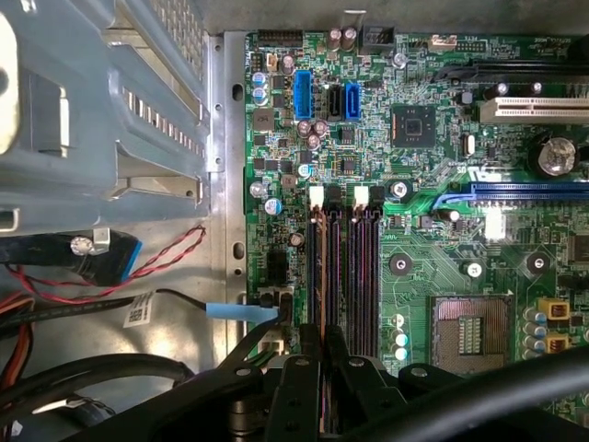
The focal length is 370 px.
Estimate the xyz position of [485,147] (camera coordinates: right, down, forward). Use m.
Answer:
(0.100, -0.041, 0.190)

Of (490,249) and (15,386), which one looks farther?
(490,249)

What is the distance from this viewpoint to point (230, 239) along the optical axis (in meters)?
0.197

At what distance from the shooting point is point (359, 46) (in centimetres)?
18.3

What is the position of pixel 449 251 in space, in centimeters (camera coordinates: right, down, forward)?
(8.2, 1.4, 19.2)

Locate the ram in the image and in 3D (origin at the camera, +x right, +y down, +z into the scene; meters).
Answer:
(319,267), at (0.012, 0.021, 0.176)

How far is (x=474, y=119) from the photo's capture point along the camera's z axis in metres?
0.189

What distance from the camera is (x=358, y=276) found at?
0.185 metres

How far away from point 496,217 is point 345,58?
0.378 feet

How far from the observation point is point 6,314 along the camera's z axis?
172mm

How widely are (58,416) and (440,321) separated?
0.188 metres

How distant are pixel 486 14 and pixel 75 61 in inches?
7.28

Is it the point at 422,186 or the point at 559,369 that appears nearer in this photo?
the point at 559,369

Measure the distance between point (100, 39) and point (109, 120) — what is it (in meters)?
0.016

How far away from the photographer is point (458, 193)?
190 mm

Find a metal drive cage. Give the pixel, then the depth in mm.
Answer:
[111, 102], 81 mm

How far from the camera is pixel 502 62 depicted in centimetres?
18.2

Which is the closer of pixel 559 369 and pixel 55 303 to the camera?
pixel 559 369

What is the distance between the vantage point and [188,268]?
0.645 feet
